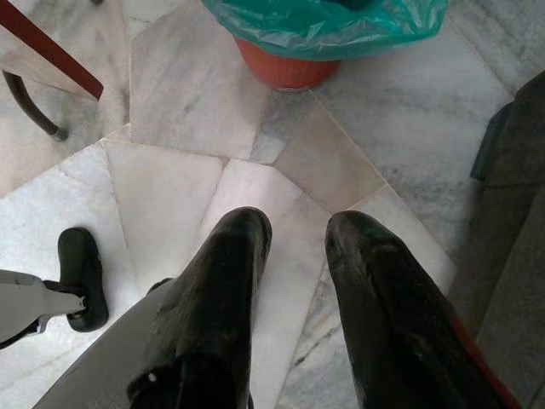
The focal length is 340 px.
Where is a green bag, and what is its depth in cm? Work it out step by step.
Location: (323, 22)
Endpoints: (228, 30), (438, 30)
Apparent size = 438 − 228 = 210 px
True size ≈ 22.6 cm
Distance from the camera = focal length × true size ÷ apparent size = 340 × 22.6 ÷ 210 = 36.6 cm
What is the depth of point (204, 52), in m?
0.636
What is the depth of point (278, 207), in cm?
63.8
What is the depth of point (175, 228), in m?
0.632
